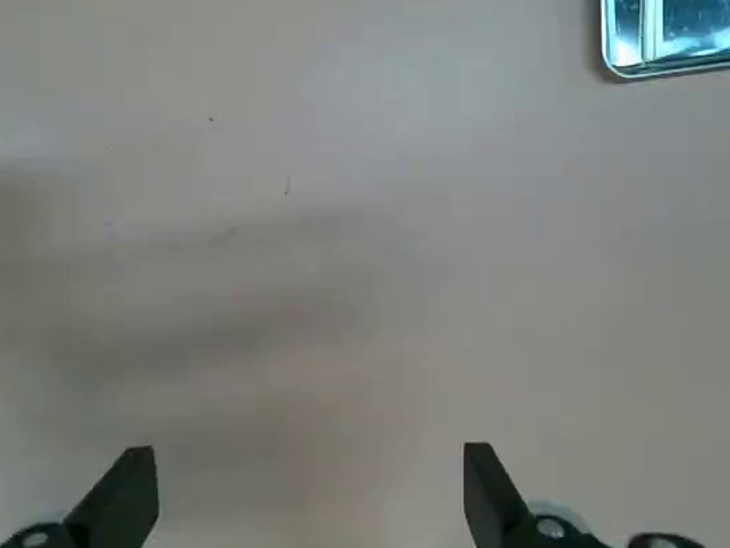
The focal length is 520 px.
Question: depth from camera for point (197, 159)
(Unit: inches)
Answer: About 20.1 inches

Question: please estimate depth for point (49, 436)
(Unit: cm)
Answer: About 57.3 centimeters

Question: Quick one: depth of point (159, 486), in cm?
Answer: About 58.8 centimeters

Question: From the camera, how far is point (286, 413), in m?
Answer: About 0.572 meters

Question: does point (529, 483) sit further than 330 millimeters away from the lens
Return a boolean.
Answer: True

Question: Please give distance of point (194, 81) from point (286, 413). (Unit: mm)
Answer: About 357 millimeters

